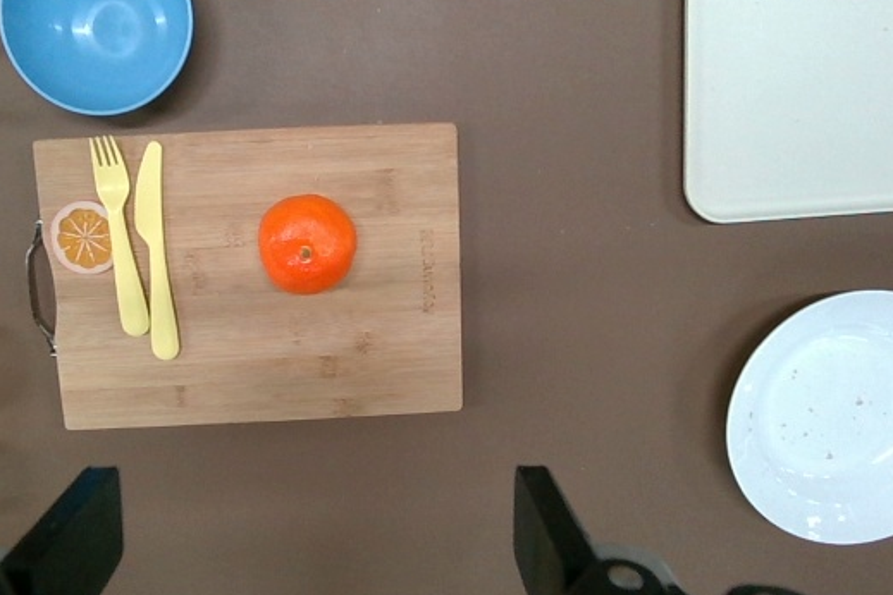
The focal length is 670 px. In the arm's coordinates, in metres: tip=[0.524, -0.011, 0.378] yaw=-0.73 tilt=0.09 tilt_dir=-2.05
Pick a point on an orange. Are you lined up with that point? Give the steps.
Orange: at (308, 234)
Going straight down, the gripper lands at: (337, 239)
Offset right in the picture ≈ -0.020 m
Offset up in the picture ≈ 0.005 m
Picture right, in the arm's axes = (cos(yaw), sin(yaw)) = (cos(-0.73), sin(-0.73)) = (0.745, -0.667)
Picture up, in the arm's axes = (-sin(yaw), cos(yaw)) = (0.667, 0.745)
Move = offset right * picture right + offset up * picture up = -0.020 * (0.745, -0.667) + 0.005 * (0.667, 0.745) = (-0.012, 0.017) m
New position = tip + move = (0.524, -0.011) + (-0.012, 0.017) = (0.512, 0.006) m
Length of the move = sqrt((-0.012)^2 + 0.017^2) = 0.021 m
Lined up (within 0.02 m)? 0.021 >= 0.02, so no
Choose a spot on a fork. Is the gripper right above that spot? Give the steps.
Fork: at (109, 171)
Going straight down, the gripper lands at: (337, 239)
Offset right in the picture ≈ -0.176 m
Offset up in the picture ≈ 0.050 m
Picture right, in the arm's axes = (cos(yaw), sin(yaw)) = (cos(-0.73), sin(-0.73)) = (0.745, -0.667)
Picture up, in the arm's axes = (-sin(yaw), cos(yaw)) = (0.667, 0.745)
Move = offset right * picture right + offset up * picture up = -0.176 * (0.745, -0.667) + 0.050 * (0.667, 0.745) = (-0.098, 0.155) m
New position = tip + move = (0.524, -0.011) + (-0.098, 0.155) = (0.426, 0.144) m
Length of the move = sqrt((-0.098)^2 + 0.155^2) = 0.183 m
Lined up (within 0.02 m)? 0.183 >= 0.02, so no
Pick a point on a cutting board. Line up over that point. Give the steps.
Cutting board: at (369, 346)
Going straight down, the gripper lands at: (337, 239)
Offset right in the picture ≈ 0.022 m
Offset up in the picture ≈ -0.098 m
Picture right, in the arm's axes = (cos(yaw), sin(yaw)) = (cos(-0.73), sin(-0.73)) = (0.745, -0.667)
Picture up, in the arm's axes = (-sin(yaw), cos(yaw)) = (0.667, 0.745)
Move = offset right * picture right + offset up * picture up = 0.022 * (0.745, -0.667) + (-0.098) * (0.667, 0.745) = (-0.049, -0.088) m
New position = tip + move = (0.524, -0.011) + (-0.049, -0.088) = (0.475, -0.099) m
Length of the move = sqrt((-0.049)^2 + (-0.088)^2) = 0.101 m
Already lined up (within 0.02 m)? 0.101 >= 0.02, so no
